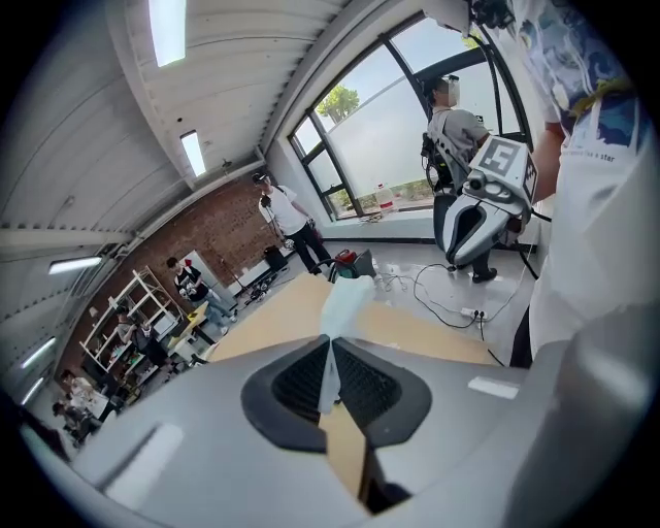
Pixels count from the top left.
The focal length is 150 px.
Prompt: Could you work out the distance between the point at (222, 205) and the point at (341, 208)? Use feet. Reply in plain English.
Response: Roughly 9.3 feet in a straight line.

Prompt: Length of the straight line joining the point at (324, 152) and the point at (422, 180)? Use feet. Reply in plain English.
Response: ~6.0 feet

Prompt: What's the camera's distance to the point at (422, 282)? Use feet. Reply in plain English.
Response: 4.7 feet.

